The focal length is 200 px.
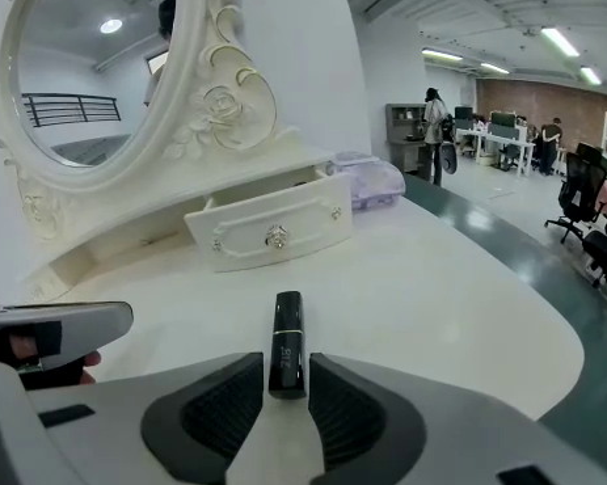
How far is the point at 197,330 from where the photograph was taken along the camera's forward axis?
15.0 centimetres

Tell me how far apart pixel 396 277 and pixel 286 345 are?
0.116 meters

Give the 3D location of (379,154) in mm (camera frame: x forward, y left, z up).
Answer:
(3168, -1296, 1502)

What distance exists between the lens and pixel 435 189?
235.3 cm

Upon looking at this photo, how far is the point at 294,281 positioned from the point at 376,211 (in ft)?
0.543

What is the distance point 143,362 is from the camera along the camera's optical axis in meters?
0.124

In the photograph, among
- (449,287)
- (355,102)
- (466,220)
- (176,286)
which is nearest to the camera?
(449,287)

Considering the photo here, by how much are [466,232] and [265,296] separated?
6.772 feet

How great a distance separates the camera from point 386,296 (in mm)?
155

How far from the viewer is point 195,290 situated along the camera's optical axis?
19.7cm

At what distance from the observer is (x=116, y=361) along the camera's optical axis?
0.124 metres

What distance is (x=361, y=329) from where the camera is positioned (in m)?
0.134

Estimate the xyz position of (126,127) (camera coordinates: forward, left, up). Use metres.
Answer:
(3.157, 3.892, 2.697)

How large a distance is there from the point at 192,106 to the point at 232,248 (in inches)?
10.47

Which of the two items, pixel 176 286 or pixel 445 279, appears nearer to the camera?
pixel 445 279

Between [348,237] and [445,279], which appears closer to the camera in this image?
[445,279]

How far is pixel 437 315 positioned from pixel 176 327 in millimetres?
225

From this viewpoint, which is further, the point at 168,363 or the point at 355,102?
the point at 355,102

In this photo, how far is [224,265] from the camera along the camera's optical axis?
0.207 m

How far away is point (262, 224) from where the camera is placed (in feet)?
0.609

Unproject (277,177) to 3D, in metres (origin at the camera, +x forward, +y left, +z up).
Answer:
(0.240, 0.032, 0.081)

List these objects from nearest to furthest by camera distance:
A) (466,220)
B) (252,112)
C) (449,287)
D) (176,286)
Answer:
(449,287)
(176,286)
(252,112)
(466,220)

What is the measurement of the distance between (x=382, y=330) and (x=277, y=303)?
0.259 feet
